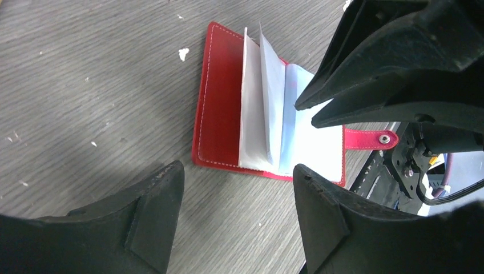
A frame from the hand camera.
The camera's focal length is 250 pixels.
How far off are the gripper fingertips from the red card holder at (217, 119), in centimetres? 3.6
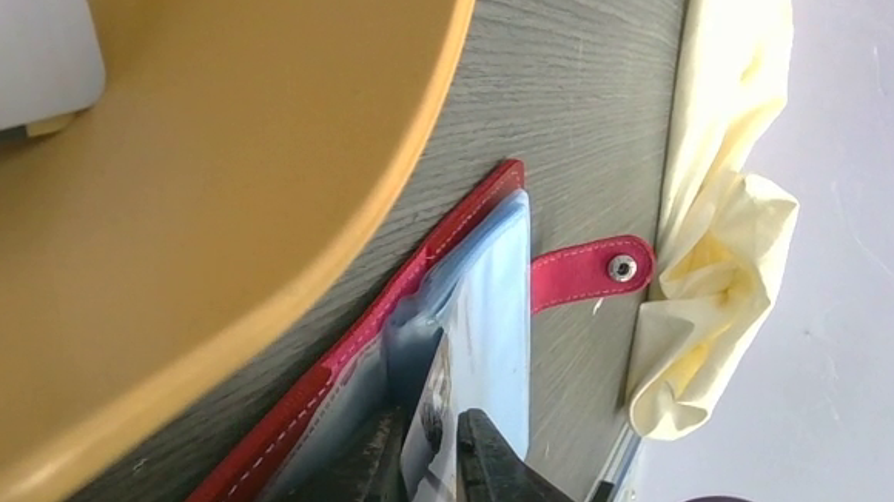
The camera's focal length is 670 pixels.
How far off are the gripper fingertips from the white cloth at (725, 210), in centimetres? 40.6
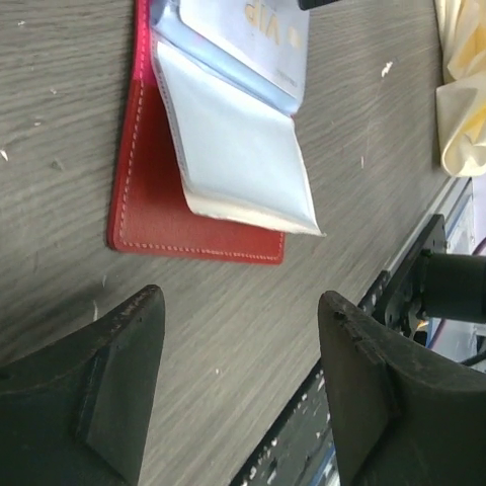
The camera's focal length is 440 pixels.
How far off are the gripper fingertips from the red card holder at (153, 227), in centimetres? 4.0
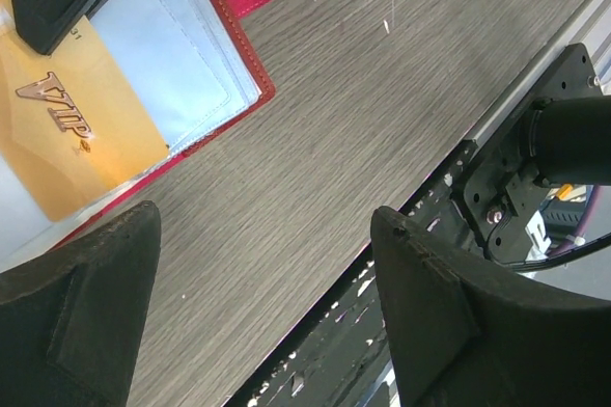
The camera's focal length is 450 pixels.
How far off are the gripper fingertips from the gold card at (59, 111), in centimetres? 8.9
